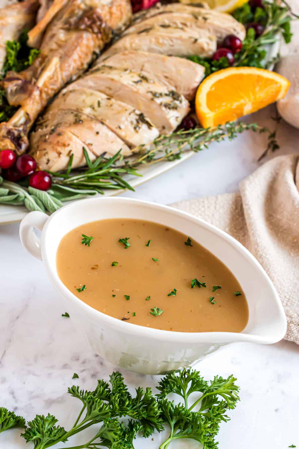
Question: Find the true width of the white gravy boat. In centimetres, please.
Answer: 9.7 cm

Question: Can u tell how long the white gravy boat is
In centimetres, please.
Answer: 16.7 cm

Question: Measure the straight-line distance from the white gravy boat at x=141, y=337 to the sliced turkey breast at x=138, y=94. In centimetres, please.
Answer: 27.5 cm

Question: Before I do anything, I need to know how wide the gravy boat handle is. In centimetres, please.
Answer: 1.4 cm

Question: Before I go further, how long is the brown gravy (centimetres)?
Answer: 12.0 cm

